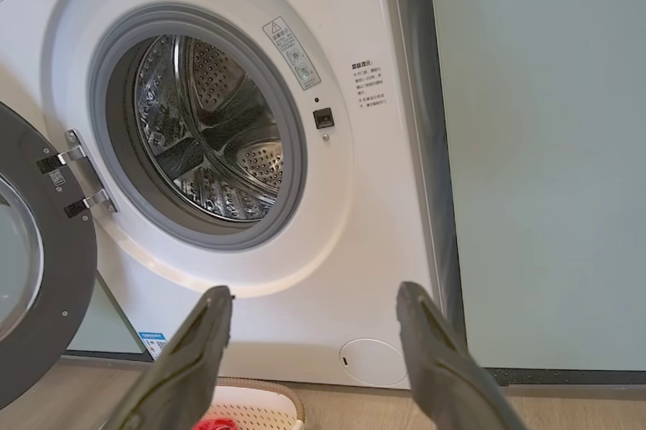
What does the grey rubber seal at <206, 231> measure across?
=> 34.1 centimeters.
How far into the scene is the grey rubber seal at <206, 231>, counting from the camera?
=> 64.9 centimeters.
